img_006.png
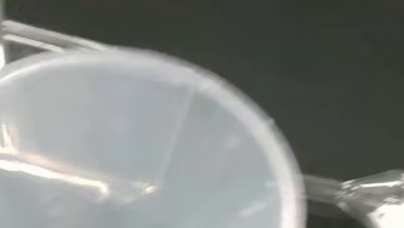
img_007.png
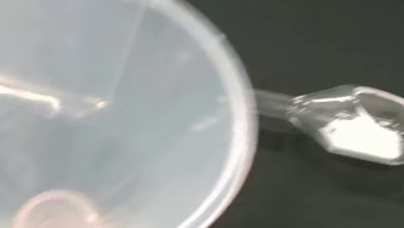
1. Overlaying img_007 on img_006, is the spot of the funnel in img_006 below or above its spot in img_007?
below
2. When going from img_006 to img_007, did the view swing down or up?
down
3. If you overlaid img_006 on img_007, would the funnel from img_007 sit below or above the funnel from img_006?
above
